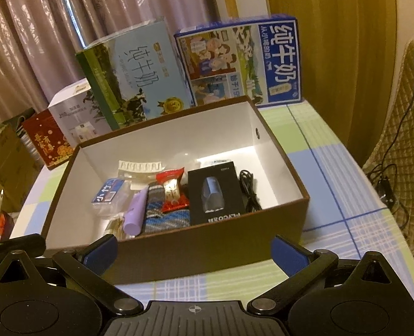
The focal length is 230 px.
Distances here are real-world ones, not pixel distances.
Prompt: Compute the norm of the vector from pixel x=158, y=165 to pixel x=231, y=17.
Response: Between pixel x=158, y=165 and pixel x=231, y=17, the distance is 0.752 meters.

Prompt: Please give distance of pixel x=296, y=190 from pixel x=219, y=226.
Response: The real-world distance between pixel x=296, y=190 and pixel x=219, y=226 is approximately 0.097 meters.

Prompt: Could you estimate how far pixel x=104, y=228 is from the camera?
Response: Pixel x=104, y=228 has a depth from the camera of 0.395 meters.

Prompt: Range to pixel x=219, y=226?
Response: The camera sees pixel x=219, y=226 at a depth of 0.226 meters.

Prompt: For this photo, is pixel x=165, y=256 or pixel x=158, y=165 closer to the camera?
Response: In the depth comparison of pixel x=165, y=256 and pixel x=158, y=165, the closer one is pixel x=165, y=256.

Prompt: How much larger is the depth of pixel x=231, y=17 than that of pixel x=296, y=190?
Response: The camera's distance to pixel x=231, y=17 is greater than its distance to pixel x=296, y=190 by 0.571 meters.

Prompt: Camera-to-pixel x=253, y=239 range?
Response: The picture puts pixel x=253, y=239 at a depth of 0.251 meters.

